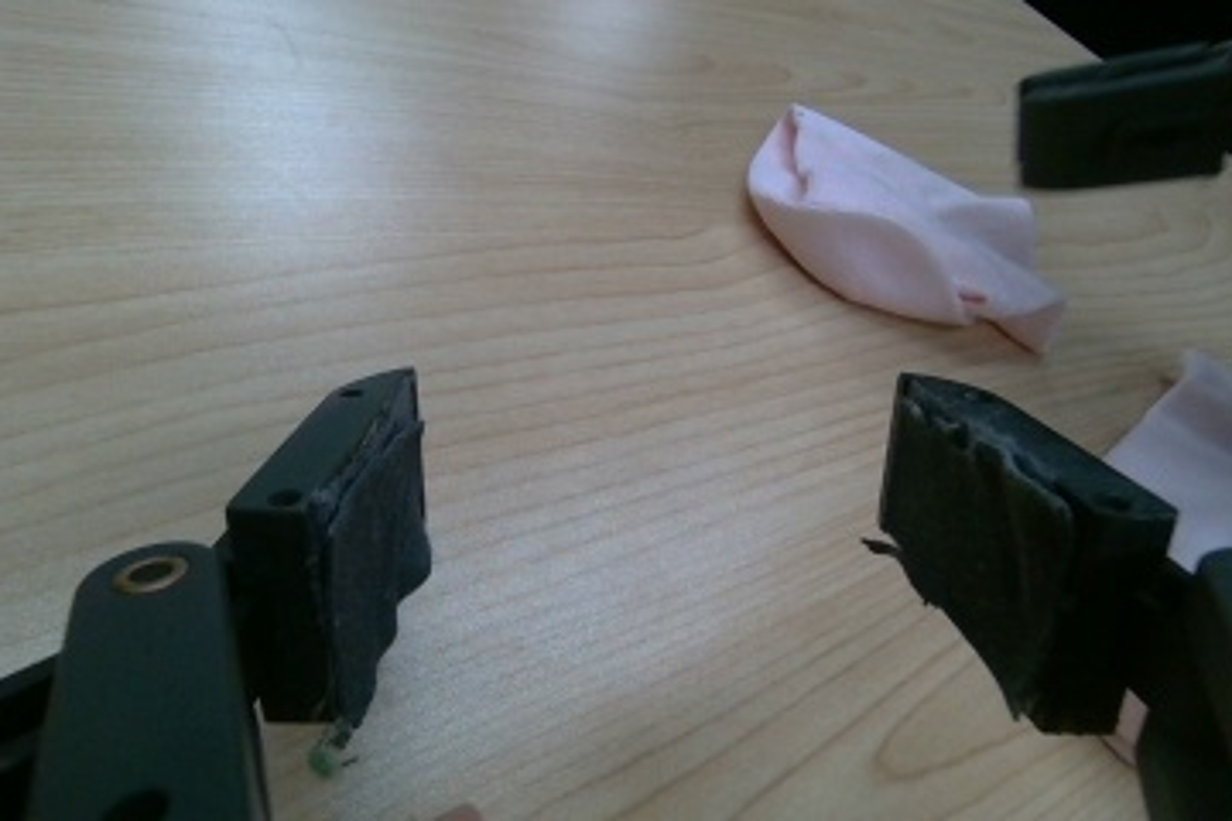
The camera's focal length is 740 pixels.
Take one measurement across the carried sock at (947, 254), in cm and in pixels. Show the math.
Real span ≈ 10.2 cm
Endpoints: (751, 170), (1059, 302)
Span in pixels = √((1059 − 751)² + (302 − 170)²) = 335 px
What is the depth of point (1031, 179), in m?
0.181
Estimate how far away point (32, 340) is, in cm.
11.3
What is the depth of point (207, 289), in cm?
13.1
